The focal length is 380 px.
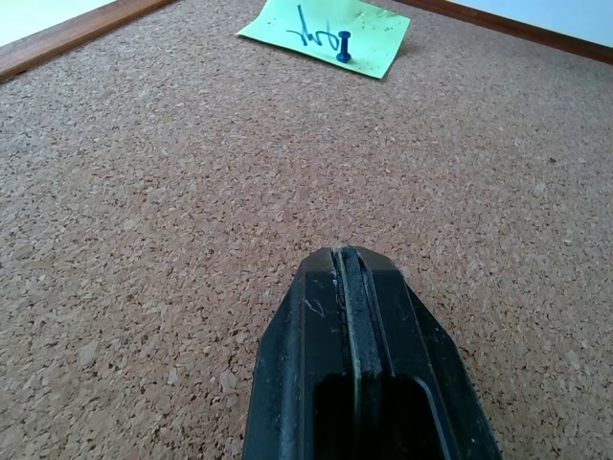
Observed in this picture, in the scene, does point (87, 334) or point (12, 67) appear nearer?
point (87, 334)

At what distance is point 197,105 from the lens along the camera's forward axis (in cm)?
15.1

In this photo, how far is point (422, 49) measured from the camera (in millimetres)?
204

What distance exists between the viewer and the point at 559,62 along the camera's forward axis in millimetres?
210

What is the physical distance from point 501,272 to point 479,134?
7.2 centimetres

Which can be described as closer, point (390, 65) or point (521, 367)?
point (521, 367)

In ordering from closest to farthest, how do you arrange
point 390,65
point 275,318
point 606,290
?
point 275,318 → point 606,290 → point 390,65

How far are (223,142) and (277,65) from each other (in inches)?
2.45

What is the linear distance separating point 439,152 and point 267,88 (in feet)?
0.256

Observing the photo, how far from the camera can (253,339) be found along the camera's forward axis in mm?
93

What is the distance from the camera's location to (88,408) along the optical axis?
0.263 feet

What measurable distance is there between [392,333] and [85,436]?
0.220 ft

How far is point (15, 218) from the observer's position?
0.354 feet

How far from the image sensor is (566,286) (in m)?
0.114

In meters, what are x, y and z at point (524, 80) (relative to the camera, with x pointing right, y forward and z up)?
(0.114, 0.194, 0.081)

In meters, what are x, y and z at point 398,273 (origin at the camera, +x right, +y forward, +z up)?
(0.020, 0.081, -0.009)

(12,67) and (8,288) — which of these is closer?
(8,288)

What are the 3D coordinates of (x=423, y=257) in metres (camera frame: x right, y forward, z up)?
(0.036, 0.116, -0.007)

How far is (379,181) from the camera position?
0.442 ft

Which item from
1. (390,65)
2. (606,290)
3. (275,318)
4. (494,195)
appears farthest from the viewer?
(390,65)

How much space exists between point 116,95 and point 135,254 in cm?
8.1

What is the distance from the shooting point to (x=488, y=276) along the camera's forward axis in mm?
114

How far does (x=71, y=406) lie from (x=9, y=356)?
2.1 cm
